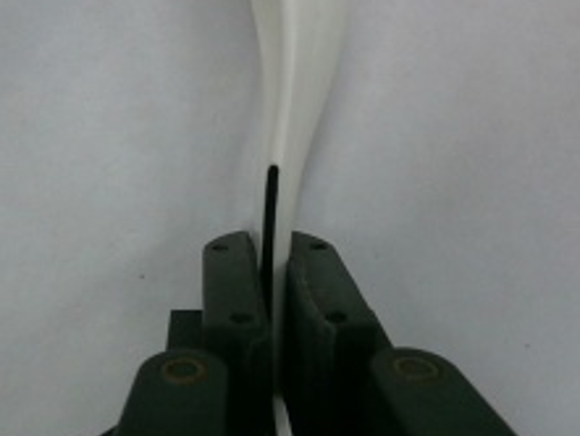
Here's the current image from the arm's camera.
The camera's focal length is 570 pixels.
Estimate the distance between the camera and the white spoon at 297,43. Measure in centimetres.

9.5 cm.

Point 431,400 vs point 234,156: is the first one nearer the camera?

Yes.

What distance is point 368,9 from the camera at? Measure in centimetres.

11.0 cm.

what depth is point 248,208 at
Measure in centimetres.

10.3 cm.

